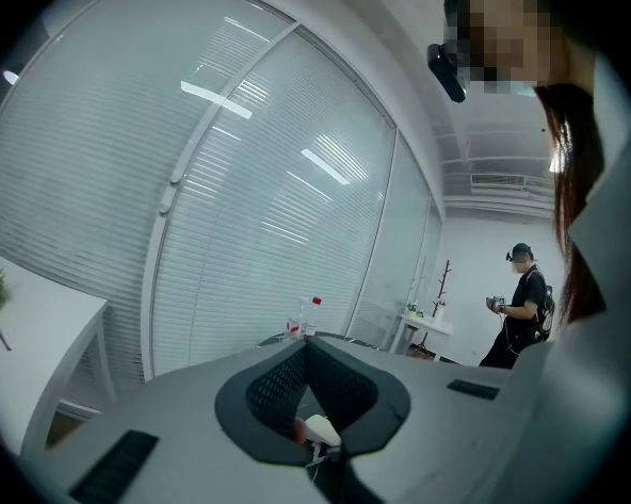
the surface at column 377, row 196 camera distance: 102.8 centimeters.
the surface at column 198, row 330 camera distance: 48.1 centimeters.
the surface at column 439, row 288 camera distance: 226.6 centimeters.
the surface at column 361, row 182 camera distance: 90.7 centimeters.
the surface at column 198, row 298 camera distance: 47.8 centimeters.
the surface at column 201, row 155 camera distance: 41.2 centimeters.
